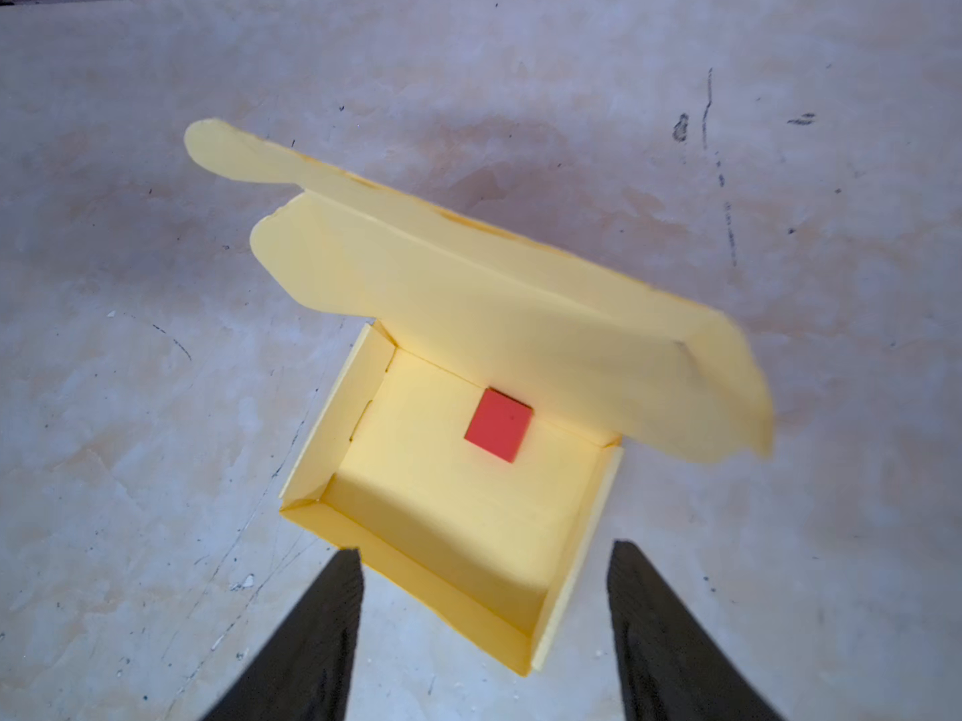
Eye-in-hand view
Gripper needs to line up with the small red cube seen at (501, 419). Right or left?

right

In image coordinates, must the paper box seen at (465, 534) move up or down to reach the small red cube seen at (501, 419)?

up

